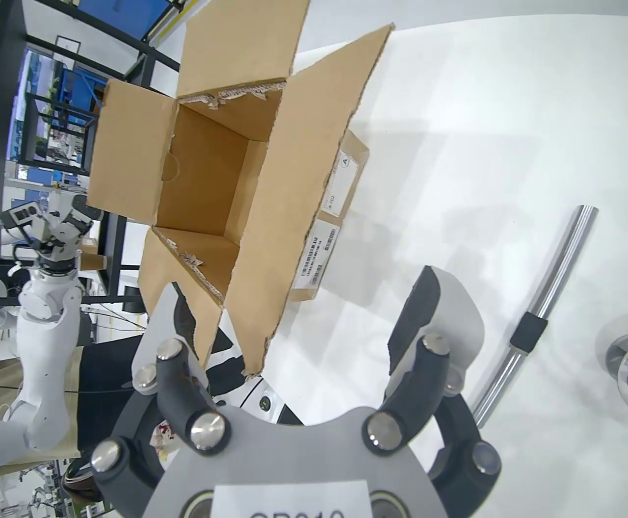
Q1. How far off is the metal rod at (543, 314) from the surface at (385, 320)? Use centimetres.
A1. approx. 15.5 centimetres

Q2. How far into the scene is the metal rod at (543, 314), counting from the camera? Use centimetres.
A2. approx. 20.0 centimetres

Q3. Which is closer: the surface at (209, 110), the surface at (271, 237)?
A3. the surface at (271, 237)

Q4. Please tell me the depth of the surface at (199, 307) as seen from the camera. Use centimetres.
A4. approx. 28.3 centimetres

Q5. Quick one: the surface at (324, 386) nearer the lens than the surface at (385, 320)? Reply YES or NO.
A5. NO

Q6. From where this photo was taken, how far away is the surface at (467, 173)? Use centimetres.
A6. approx. 24.9 centimetres

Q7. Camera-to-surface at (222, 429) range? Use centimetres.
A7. approx. 5.6 centimetres

